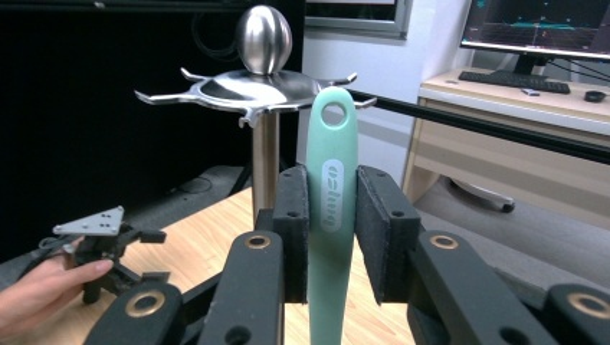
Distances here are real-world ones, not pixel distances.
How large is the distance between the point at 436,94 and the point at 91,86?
1.480 meters

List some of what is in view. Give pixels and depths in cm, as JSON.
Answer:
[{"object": "handle", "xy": [331, 216], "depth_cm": 10.6}]

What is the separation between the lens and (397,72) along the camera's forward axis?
4.810ft

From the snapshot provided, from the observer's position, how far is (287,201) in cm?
8.3

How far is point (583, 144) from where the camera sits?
884mm

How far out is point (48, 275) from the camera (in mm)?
394

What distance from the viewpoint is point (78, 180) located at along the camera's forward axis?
1.409 m

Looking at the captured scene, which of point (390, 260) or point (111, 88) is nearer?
point (390, 260)

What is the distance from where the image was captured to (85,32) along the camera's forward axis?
1.230 m

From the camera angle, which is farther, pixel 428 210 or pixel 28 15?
pixel 428 210

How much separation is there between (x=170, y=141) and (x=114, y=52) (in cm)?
52.3

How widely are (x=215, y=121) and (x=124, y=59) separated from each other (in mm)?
613

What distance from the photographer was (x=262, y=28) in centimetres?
16.1

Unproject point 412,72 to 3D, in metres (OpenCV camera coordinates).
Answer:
(0.491, -0.455, 1.423)

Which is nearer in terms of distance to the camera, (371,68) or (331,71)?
(371,68)

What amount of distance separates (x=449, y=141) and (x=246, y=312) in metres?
1.597

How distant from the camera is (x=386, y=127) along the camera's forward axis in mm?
1625

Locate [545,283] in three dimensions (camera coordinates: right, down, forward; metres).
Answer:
(1.042, 0.483, 1.338)
